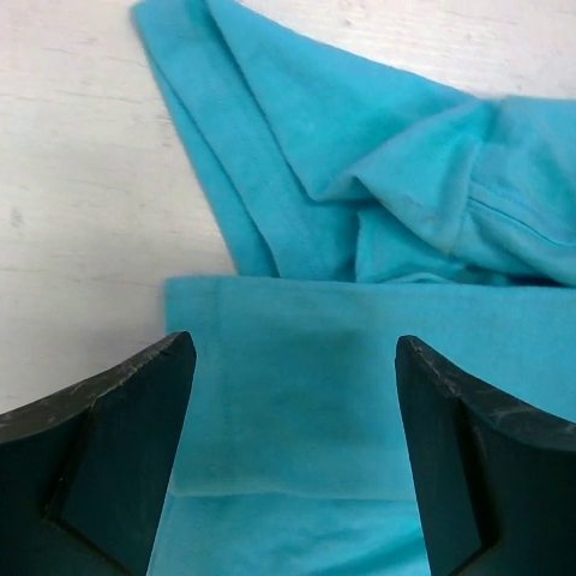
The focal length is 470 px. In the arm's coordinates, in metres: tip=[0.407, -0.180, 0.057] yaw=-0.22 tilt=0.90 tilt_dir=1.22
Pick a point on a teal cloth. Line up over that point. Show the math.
Teal cloth: at (522, 233)
Where the gripper would land: (283, 337)
Offset right in the picture ≈ 0.076 m
Offset up in the picture ≈ 0.036 m
Picture right, in the arm's axes = (cos(yaw), sin(yaw)) = (cos(-0.22), sin(-0.22)) = (0.976, -0.218)
Picture up, in the arm's axes = (-sin(yaw), cos(yaw)) = (0.218, 0.976)
Move = offset right × picture right + offset up × picture up = 0.076 × (0.976, -0.218) + 0.036 × (0.218, 0.976) = (0.082, 0.019) m
Goal = tip + move = (0.407, -0.180) + (0.082, 0.019) = (0.489, -0.161) m
Distance to move = √(0.082² + 0.019²) = 0.084 m
Lined up to begin with (within 0.02 m)? 0.084 ≥ 0.02, so no
